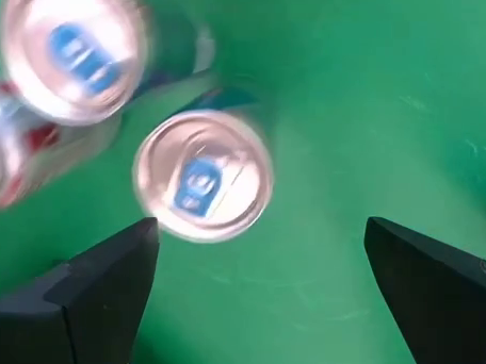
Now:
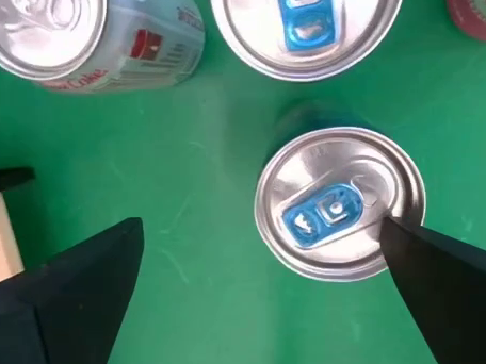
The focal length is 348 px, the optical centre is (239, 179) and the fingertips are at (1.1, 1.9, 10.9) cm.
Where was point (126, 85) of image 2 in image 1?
[55, 169]
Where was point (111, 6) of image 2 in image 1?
out of view
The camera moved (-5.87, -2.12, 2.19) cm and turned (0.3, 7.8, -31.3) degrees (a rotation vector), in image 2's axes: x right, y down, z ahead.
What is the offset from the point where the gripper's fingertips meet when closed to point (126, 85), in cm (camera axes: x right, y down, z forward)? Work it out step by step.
Same point in image 1: (55, 169)
Lens distortion: small
Corrected for the turn = (55, 169) rotated by (-0.3, -7.8, 31.3) degrees = (27, 55)
Parallax in x = 27 - 126 = -99 px
Pixels from centre = 27 - 239 = -212 px
Depth = (focal length * move right - pixels from centre * move ahead) / parallax = (348 * (-5.87) - (-212) * 2.19) / (-99) = (-2042.76 - (-464.28)) / (-99) = -1578.48 / (-99) = 15.9 cm
Right of the camera = (x - centre x) * depth / focal length = (126 - 239) * 15.9 / 348 = -5.2 cm
Down from the camera = (y - centre y) * depth / focal length = (85 - 179) * 15.9 / 348 = -4.3 cm
Offset = (right, down, depth) - fingertips = (-5.2, -4.3, 15.9) - (1.1, 1.9, 10.9) = (-6.3, -6.2, 5.0) cm
Between the fingers? no
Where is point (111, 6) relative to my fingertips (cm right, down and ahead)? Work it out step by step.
Same point in image 1: out of view, so can't triangulate
Depth by eye ~ 11.6 cm
Right of the camera = (x - centre x) * depth / focal length = (111 - 239) * 11.6 / 348 = -4.3 cm
Down from the camera = (y - centre y) * depth / focal length = (6 - 179) * 11.6 / 348 = -5.8 cm
Offset = (right, down, depth) - fingertips = (-4.3, -5.8, 11.6) - (1.1, 1.9, 10.9) = (-5.4, -7.7, 0.7) cm
Between the fingers? no
